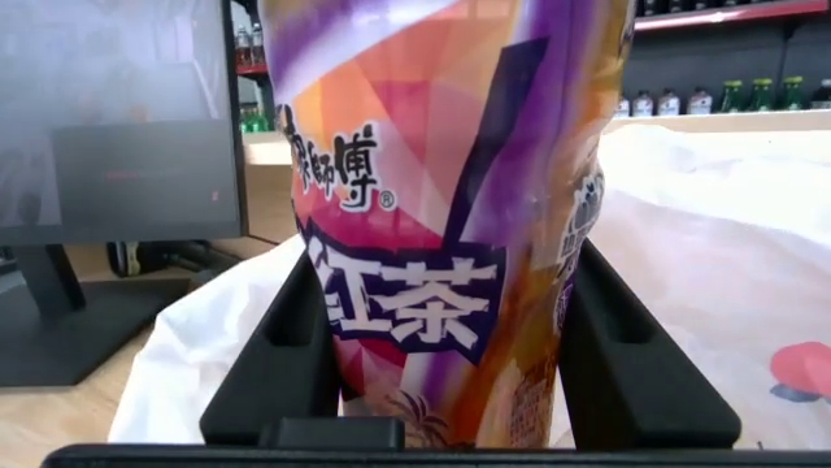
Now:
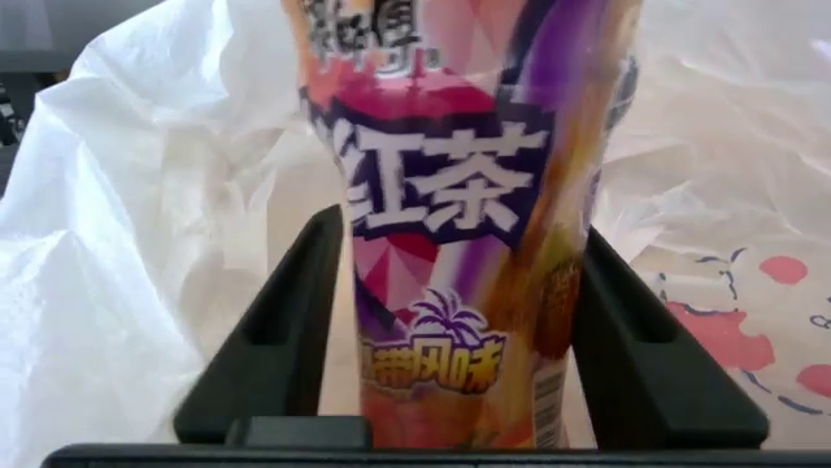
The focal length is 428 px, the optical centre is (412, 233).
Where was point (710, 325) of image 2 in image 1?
out of view
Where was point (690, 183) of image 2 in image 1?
hidden
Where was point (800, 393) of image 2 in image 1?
out of view
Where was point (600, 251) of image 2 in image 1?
on the gripper
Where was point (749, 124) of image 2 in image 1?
hidden
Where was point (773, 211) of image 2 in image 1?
hidden
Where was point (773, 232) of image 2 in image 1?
hidden
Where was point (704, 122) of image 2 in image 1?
hidden
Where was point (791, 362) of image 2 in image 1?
out of view
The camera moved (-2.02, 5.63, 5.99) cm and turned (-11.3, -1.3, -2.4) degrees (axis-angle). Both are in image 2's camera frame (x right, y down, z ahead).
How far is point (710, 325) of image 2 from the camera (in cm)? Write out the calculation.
Same point in image 1: out of view, so can't triangulate
Depth ≈ 19.3 cm
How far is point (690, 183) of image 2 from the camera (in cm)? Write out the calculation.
Same point in image 1: hidden, so can't triangulate
Depth ≈ 21.3 cm
